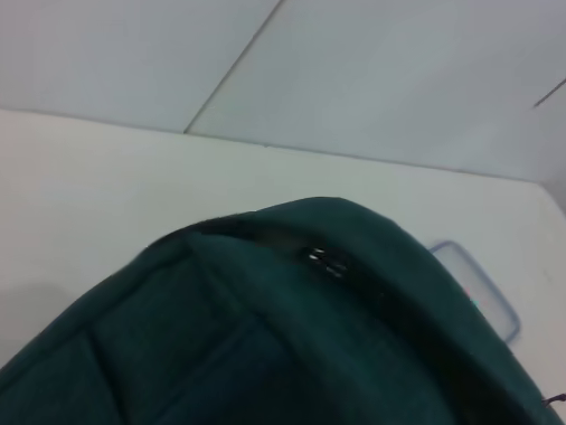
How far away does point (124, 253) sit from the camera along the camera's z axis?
1.302ft

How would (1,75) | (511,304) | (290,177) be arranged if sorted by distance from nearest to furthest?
(1,75) → (290,177) → (511,304)

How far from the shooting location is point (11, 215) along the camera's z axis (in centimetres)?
36.5

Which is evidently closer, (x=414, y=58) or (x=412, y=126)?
(x=414, y=58)

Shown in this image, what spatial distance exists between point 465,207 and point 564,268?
0.150m

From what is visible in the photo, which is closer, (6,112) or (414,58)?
(6,112)

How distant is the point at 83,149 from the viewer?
43.2 centimetres

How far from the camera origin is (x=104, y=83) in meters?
0.429

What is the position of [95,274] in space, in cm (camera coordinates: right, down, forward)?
(-10.4, 3.5, 37.4)

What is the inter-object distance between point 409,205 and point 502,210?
0.580ft

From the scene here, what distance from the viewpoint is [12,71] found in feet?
1.285

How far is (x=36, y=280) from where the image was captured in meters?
0.348

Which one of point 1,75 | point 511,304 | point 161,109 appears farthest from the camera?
point 511,304

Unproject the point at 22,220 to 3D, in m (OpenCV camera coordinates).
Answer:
(-0.142, 0.005, 0.367)

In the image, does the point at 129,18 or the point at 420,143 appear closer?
the point at 129,18

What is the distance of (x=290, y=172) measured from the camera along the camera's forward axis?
56.2cm

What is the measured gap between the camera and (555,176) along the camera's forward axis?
0.892 metres

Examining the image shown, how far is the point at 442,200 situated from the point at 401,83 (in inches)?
7.03

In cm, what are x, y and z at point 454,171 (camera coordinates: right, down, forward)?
(18.8, -4.5, 76.4)

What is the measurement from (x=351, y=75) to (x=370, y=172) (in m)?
0.140

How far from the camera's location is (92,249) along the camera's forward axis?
0.384 meters

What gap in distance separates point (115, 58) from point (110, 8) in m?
0.039

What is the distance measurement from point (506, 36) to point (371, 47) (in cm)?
13.1
